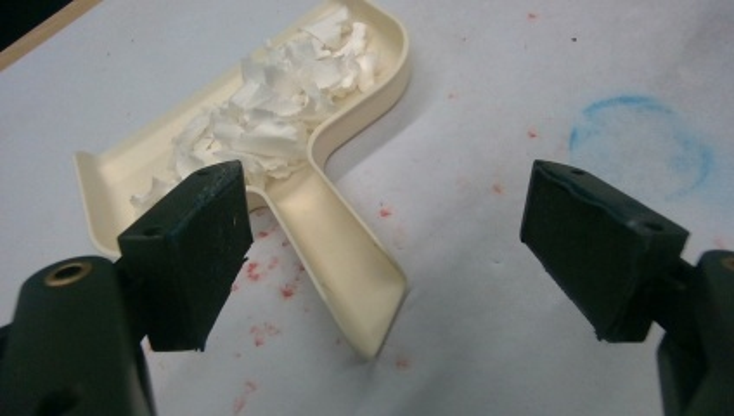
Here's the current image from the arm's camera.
Checking: how far is the cream dustpan @ column 338, row 234 from my camera right now in inches? Answer in a sentence.
Answer: I'd say 6.2 inches.
Camera-to-pixel column 215, row 130 range in inches? Tell me briefly.
Answer: 6.7 inches, roughly.
Determine whether pixel column 37, row 203 is positioned at a distance of less than 18 inches from the camera. Return a boolean.
Answer: true
Which is farther from the spot the photo was taken from, pixel column 284, row 75 or pixel column 201, row 326? Answer in a sentence.
Answer: Pixel column 284, row 75 lies farther out.
distance from the cream dustpan @ column 338, row 234 to pixel column 676, row 215 in inches? Answer in a sentence.
Answer: I'd say 4.8 inches.
i need the depth for pixel column 367, row 231
Measure in inches. Answer in a sentence.
Answer: It's 6.0 inches away.
